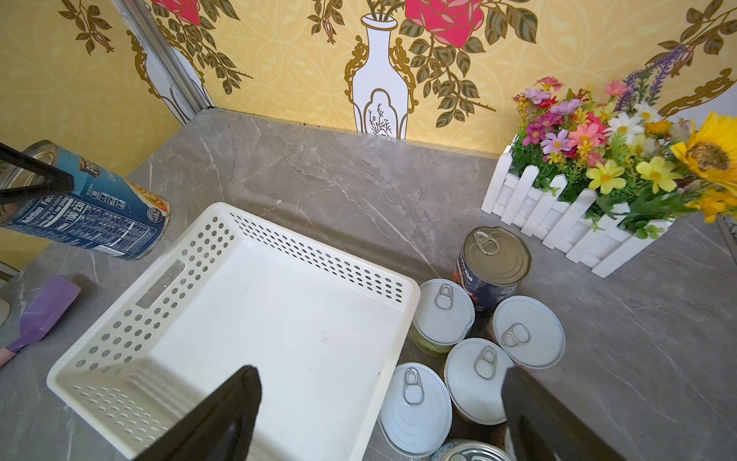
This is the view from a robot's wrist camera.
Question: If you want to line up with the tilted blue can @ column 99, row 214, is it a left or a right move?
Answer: I'd say left.

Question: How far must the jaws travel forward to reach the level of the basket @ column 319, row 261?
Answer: 26.3 centimeters or so.

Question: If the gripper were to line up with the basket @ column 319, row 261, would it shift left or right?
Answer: Pretty sure it's left.

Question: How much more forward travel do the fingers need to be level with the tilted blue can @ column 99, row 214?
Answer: Looks like 17.4 centimeters.

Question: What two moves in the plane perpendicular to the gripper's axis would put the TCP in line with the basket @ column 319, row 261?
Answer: It's 8.7 centimeters left and 12.0 centimeters down in the gripper's frame.

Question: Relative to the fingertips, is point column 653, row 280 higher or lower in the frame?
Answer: Point column 653, row 280 is higher in the frame.

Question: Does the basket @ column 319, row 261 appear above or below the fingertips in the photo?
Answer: The basket @ column 319, row 261 appears above the fingertips in the photo.

